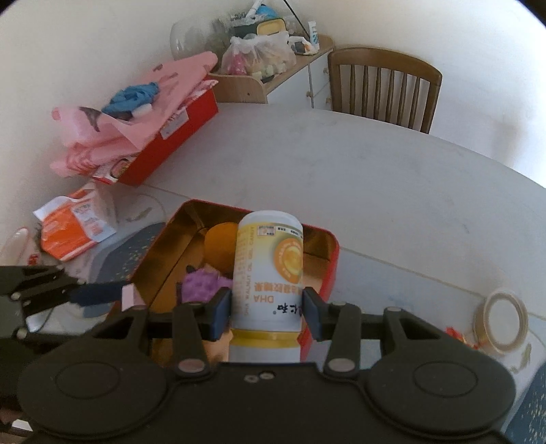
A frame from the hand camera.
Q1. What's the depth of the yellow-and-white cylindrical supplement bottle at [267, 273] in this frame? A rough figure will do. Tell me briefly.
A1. The depth is 0.13m.

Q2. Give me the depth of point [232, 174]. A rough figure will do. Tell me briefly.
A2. The depth is 0.40m.

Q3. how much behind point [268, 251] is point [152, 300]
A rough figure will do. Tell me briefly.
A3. About 0.14m further away.

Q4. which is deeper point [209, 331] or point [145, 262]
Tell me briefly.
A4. Point [145, 262] is the farther one.

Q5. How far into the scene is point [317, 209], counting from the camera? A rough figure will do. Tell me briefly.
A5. Estimated at 0.33m.

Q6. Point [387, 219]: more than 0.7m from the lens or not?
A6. no

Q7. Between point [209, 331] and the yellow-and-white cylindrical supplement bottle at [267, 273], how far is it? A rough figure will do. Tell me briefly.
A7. Around 0.05m.

